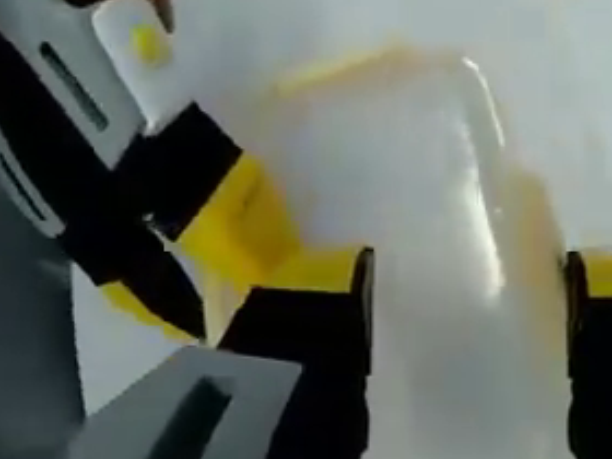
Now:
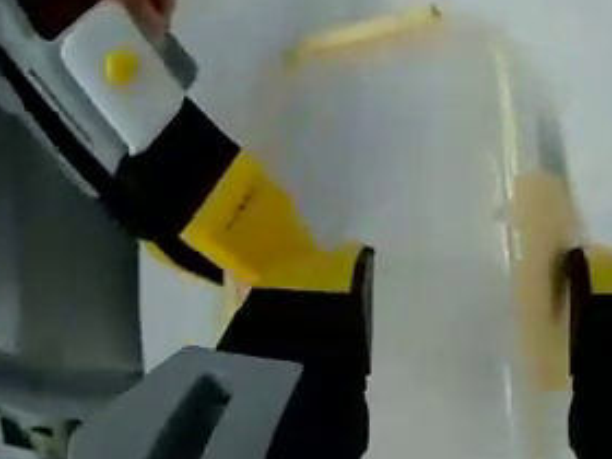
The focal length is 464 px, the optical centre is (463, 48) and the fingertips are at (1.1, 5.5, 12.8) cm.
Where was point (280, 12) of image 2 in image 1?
[219, 58]
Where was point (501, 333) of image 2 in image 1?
[499, 335]
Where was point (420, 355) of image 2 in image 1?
[416, 369]
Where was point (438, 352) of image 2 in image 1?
[435, 364]
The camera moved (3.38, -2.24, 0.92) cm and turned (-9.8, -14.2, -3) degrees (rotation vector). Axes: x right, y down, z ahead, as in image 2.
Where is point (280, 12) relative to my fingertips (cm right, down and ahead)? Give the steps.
Same point in image 1: (219, 58)
Lens distortion: too large to triangulate
Depth by eye: about 28.4 cm
Right of the camera: about -11.8 cm
Down from the camera: about -2.4 cm
Offset = (right, down, depth) - fingertips = (-11.8, -2.4, 28.4) - (1.1, 5.5, 12.8) = (-12.9, -7.9, 15.6) cm
Would the fingertips close on that exact spot? no
